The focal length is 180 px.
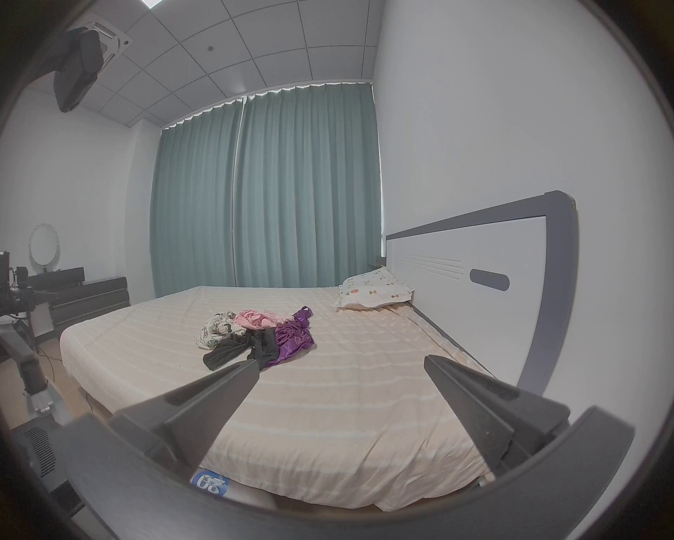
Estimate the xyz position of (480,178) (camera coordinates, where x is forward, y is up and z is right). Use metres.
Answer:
(0.408, 0.268, 0.419)

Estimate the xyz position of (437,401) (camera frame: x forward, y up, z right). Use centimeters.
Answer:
(33.0, -30.1, 23.4)

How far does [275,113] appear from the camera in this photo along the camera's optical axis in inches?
69.58

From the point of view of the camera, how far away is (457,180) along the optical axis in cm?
52.6

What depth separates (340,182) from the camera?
1.874m

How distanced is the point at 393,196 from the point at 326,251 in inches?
35.98

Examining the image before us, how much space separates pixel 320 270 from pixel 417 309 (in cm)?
128.2

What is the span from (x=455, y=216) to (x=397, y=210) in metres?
0.779

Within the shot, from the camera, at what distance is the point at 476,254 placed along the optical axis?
44.5 cm

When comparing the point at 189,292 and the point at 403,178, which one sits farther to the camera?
the point at 189,292

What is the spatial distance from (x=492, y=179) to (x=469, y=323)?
1.376 ft

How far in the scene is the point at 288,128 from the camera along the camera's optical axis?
5.890 feet

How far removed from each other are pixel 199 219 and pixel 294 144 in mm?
1524

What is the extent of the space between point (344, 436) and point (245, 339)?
0.486m

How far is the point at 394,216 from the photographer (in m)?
1.365

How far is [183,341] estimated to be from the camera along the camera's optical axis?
1.925ft

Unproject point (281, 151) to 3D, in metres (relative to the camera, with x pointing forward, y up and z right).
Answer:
(1.834, 1.380, -0.637)

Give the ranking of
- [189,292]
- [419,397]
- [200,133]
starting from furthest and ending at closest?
[200,133]
[189,292]
[419,397]

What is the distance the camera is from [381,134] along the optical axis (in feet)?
5.329

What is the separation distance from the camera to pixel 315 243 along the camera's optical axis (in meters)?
1.961

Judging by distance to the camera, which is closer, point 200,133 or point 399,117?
point 399,117

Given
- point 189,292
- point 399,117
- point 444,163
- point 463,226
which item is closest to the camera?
point 463,226

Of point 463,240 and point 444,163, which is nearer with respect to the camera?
point 463,240
